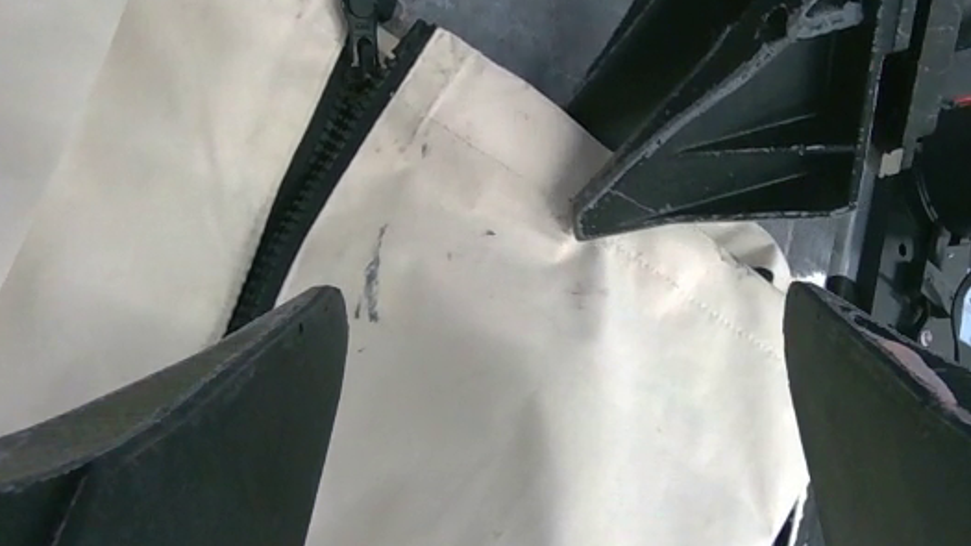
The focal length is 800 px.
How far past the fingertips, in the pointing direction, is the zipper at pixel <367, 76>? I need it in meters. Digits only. 0.094
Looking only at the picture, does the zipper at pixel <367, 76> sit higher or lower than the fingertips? Higher
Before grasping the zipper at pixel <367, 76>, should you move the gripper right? No
